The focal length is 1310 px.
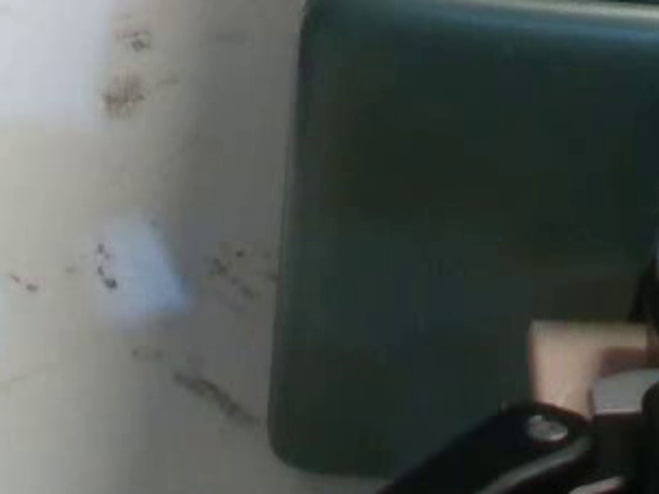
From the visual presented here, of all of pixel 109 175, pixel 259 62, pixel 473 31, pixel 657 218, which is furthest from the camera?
pixel 259 62

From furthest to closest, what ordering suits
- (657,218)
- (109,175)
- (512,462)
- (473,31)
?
1. (109,175)
2. (657,218)
3. (473,31)
4. (512,462)

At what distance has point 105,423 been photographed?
304mm

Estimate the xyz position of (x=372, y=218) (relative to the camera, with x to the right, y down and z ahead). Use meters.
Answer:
(0.007, -0.004, 0.204)

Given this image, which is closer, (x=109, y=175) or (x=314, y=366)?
(x=314, y=366)

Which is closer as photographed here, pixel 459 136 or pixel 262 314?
pixel 459 136

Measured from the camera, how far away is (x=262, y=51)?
1.200ft

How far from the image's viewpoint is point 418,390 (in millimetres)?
252

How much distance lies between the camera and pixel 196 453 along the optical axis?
0.30m

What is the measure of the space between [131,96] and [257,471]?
111 millimetres

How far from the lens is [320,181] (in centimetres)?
19.8

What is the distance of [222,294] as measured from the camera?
0.32 meters

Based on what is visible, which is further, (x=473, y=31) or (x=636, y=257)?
(x=636, y=257)

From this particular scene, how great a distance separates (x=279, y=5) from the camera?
1.231 ft

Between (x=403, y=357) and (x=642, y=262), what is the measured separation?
0.171 feet

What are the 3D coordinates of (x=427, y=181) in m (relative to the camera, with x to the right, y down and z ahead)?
(0.014, -0.010, 0.195)

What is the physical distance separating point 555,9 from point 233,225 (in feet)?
0.57

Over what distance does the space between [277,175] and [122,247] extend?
0.04 meters

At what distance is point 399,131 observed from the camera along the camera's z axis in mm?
186

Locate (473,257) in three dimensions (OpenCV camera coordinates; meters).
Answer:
(0.023, 0.002, 0.211)

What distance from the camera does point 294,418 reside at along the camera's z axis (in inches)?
10.52

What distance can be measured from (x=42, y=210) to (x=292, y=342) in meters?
0.11

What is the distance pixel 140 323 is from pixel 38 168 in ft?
0.17
